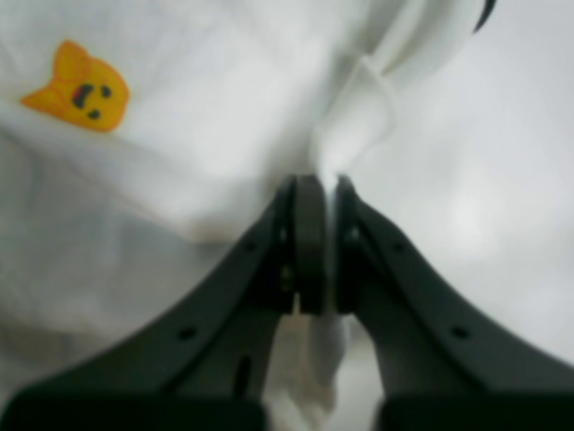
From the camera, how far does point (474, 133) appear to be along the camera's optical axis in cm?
16.3

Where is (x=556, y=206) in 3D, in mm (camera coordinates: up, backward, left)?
(5, -163, -148)

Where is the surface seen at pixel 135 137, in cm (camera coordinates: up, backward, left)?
(3.5, -15.8, 6.8)

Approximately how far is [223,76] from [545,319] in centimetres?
21.3

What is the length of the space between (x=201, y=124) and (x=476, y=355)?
0.143 metres

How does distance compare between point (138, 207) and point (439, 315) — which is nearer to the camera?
point (439, 315)

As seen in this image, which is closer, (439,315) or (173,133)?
(439,315)

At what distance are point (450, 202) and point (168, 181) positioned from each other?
0.455 feet

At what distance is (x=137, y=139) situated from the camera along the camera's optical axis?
158 mm

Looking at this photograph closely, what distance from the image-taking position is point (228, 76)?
0.156 m

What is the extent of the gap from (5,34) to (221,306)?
177 mm

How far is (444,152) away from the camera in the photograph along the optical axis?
0.163 metres

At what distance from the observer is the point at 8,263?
0.159 meters

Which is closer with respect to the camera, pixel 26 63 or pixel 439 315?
pixel 439 315

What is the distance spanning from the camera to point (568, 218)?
0.534 feet

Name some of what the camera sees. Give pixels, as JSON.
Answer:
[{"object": "T-shirt", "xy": [211, 149]}]

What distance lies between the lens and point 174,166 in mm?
154

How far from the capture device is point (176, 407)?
0.040m
